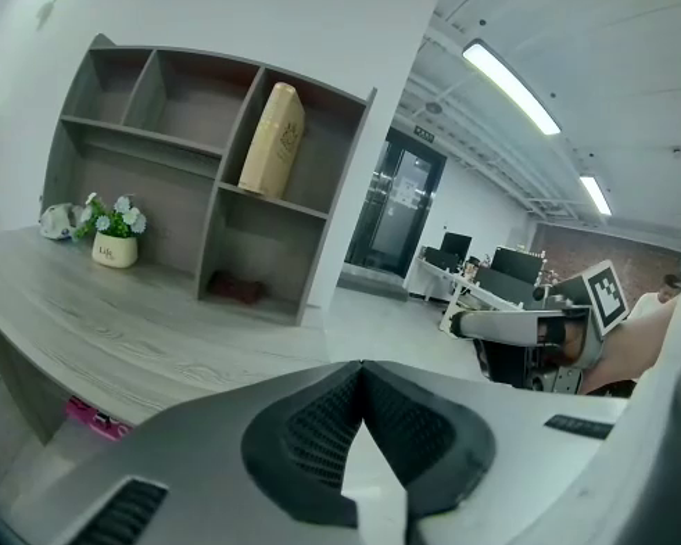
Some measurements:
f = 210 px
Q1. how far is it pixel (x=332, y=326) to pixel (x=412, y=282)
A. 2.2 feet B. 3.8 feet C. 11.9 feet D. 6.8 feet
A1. D

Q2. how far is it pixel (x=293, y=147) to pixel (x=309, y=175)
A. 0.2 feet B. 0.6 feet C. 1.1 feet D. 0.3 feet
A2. D

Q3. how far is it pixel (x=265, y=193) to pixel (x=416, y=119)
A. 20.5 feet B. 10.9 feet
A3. B

